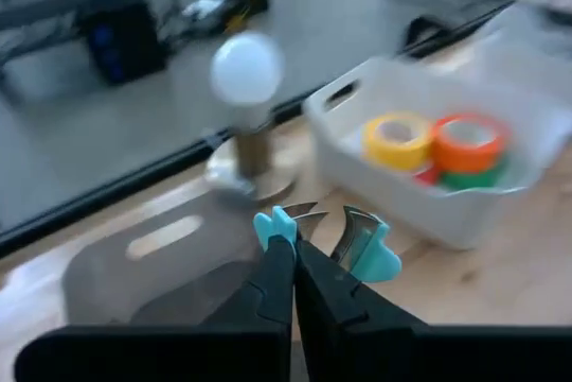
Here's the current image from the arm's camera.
Width of the orange roll at 468,133 please.
Answer:
approx. 6.5 centimeters
